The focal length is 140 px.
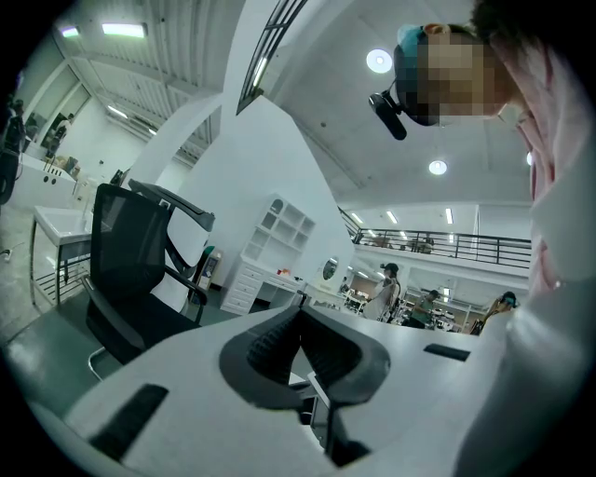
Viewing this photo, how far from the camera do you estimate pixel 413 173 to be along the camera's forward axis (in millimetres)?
4333

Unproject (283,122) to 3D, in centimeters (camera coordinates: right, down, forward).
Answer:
(-27.0, -229.8, 234.3)

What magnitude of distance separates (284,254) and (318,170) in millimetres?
1898

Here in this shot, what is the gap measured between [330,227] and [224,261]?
2193 millimetres

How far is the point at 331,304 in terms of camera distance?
2.719 m

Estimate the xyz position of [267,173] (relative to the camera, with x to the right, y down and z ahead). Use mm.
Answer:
(-510, -1104, 2294)

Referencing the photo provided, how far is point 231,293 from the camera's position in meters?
1.647

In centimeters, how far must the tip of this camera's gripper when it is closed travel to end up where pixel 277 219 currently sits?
217.2

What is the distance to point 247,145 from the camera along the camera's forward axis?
6.845ft

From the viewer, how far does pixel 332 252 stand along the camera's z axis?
314.4 centimetres

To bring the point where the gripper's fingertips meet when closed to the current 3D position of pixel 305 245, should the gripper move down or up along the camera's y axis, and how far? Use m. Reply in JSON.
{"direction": "down", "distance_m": 0.102}

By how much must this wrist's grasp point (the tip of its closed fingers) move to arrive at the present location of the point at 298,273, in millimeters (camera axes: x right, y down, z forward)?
(20, 670, 2620)

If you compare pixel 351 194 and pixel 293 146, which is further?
pixel 351 194

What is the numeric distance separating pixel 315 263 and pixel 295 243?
2.310 ft

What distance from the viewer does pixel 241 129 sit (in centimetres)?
200.8

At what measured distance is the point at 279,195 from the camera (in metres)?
2.244

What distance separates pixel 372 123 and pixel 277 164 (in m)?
3.959

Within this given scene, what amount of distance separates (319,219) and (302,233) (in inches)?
23.88

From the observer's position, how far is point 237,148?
2015mm

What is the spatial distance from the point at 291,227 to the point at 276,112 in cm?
237.6

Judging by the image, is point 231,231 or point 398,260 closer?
point 231,231

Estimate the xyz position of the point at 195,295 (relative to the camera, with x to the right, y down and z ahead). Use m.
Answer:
(-1.184, 0.684, 1.350)

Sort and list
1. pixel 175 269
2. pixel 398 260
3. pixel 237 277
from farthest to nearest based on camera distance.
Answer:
pixel 398 260 → pixel 237 277 → pixel 175 269

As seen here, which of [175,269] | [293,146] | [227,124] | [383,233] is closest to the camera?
[175,269]

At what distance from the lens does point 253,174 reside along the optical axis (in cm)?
218.5

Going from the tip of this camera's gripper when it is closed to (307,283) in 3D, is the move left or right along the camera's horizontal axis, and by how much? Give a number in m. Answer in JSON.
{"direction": "right", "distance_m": 0.214}

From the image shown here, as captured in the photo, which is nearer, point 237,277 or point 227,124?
point 237,277
